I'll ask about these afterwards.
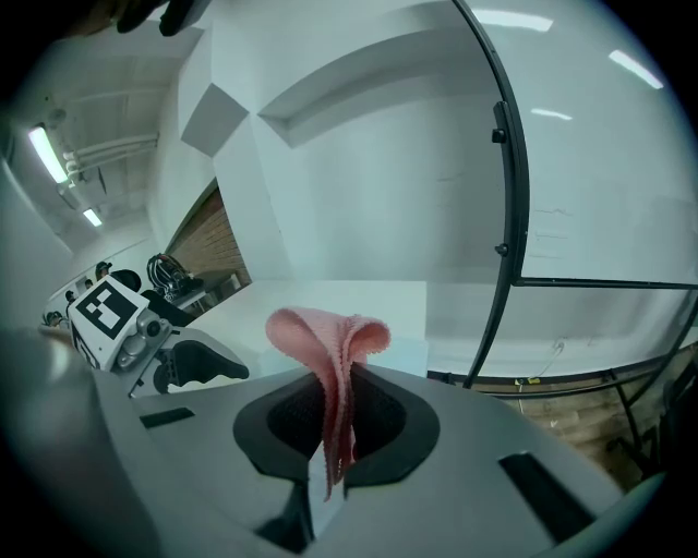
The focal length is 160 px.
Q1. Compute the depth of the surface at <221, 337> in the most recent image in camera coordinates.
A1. about 40.1 cm

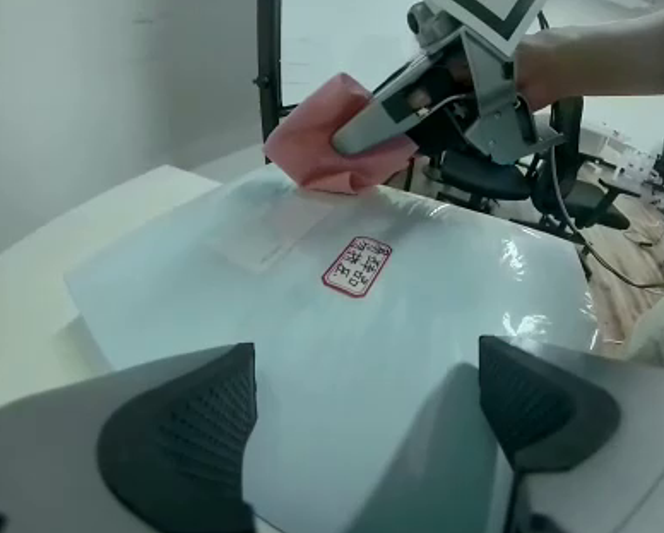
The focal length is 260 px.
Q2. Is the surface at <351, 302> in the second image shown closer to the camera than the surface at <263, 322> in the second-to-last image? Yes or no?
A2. yes

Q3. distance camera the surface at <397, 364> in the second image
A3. about 11.7 cm

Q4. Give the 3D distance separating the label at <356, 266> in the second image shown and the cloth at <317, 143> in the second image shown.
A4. about 11.2 cm

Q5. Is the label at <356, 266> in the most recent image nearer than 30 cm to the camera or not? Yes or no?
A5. yes

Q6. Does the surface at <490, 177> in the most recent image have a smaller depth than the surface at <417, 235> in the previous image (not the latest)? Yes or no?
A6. no

